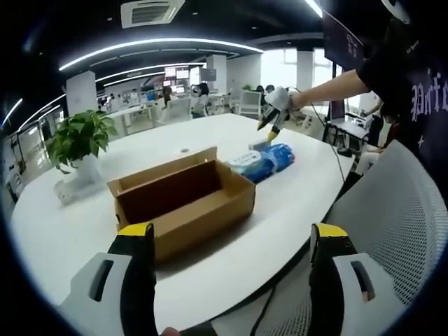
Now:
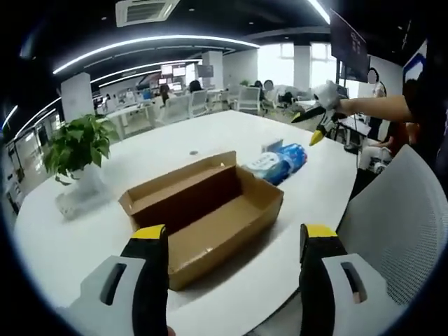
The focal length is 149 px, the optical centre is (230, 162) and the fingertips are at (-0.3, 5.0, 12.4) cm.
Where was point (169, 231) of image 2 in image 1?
[151, 216]
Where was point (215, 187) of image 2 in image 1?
[195, 179]
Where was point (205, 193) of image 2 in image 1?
[185, 184]
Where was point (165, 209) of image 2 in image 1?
[149, 195]
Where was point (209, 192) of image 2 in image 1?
[189, 183]
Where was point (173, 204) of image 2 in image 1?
[157, 191]
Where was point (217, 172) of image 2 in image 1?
[196, 165]
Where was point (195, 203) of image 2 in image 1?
[176, 192]
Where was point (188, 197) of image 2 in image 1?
[171, 186]
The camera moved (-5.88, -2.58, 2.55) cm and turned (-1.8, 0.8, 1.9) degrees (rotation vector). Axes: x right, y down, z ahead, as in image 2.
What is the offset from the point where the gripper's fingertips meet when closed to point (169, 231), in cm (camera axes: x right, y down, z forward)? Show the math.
In image 1: (151, 216)
Lens distortion: too large to triangulate
Depth by eye ~ 29.8 cm
Right of the camera ~ -14.3 cm
Down from the camera ~ 16.1 cm
Offset = (right, down, depth) - fingertips = (-14.3, 16.1, 29.8) - (-0.3, 5.0, 12.4) = (-14.0, 11.1, 17.4) cm
Would closing now pinch that exact spot? no
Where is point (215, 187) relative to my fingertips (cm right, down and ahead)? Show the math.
In image 1: (195, 179)
Lens distortion: small
Corrected for the turn = (195, 179) rotated by (1.8, -0.8, -1.9) degrees = (193, 176)
Shift in x = 193 - 215 = -22 px
Pixels from centre = 193 - 230 = -37 px
Depth = (focal length * move right - pixels from centre * move ahead) / shift = (149 * (-5.88) - (-37) * 2.55) / (-22) = (-876.12 - (-94.35)) / (-22) = -781.77 / (-22) = 35.5 cm
Right of the camera ~ -3.5 cm
Down from the camera ~ 6.2 cm
Offset = (right, down, depth) - fingertips = (-3.5, 6.2, 35.5) - (-0.3, 5.0, 12.4) = (-3.2, 1.2, 23.1) cm
Would closing now pinch that exact spot? no
